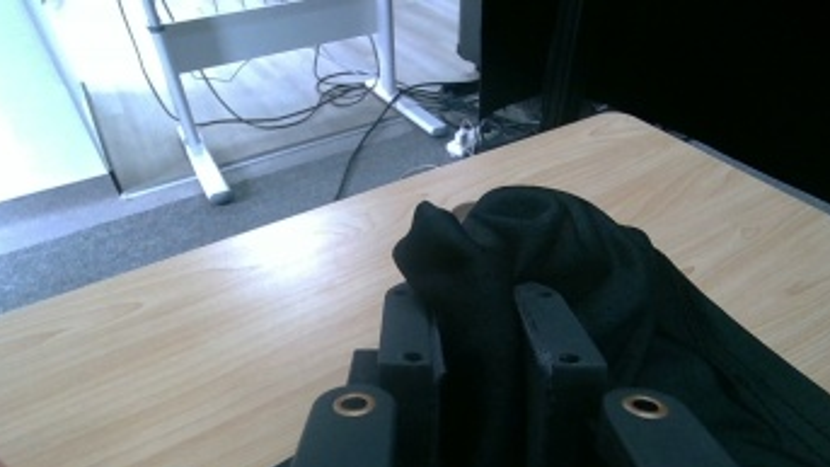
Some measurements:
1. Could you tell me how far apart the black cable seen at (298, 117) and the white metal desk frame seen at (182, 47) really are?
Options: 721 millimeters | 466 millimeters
466 millimeters
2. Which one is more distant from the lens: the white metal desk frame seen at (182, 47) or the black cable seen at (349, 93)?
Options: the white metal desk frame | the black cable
the black cable
